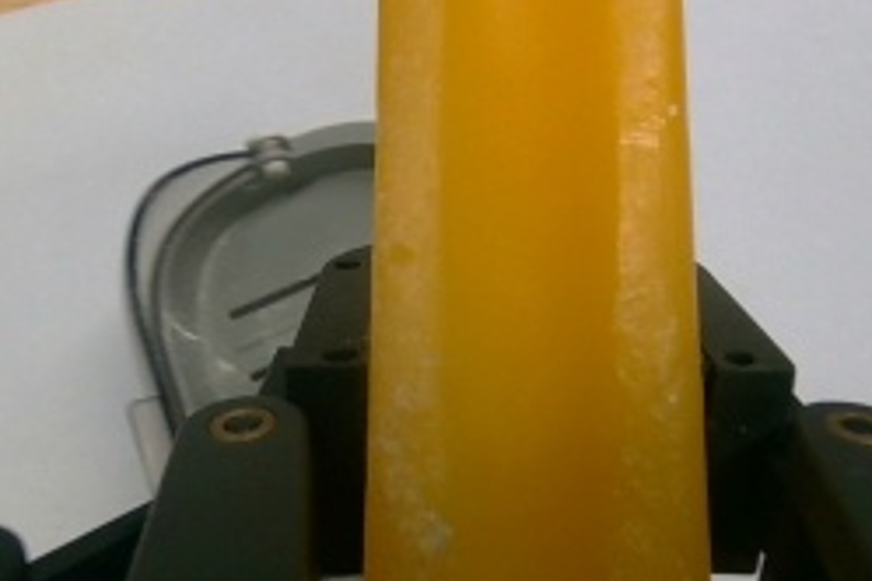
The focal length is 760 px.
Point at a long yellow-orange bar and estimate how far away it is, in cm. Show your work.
Pixel: (537, 565)
Endpoints: (372, 325), (695, 325)
Size in the image = 695 - 372 = 323 px
Real size: about 3.2 cm
Distance = focal length * real size / size in the image = 760 * 3.2 / 323 = 7.5 cm
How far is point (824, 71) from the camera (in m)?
0.26
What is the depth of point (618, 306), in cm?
7.5
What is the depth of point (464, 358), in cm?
7.4
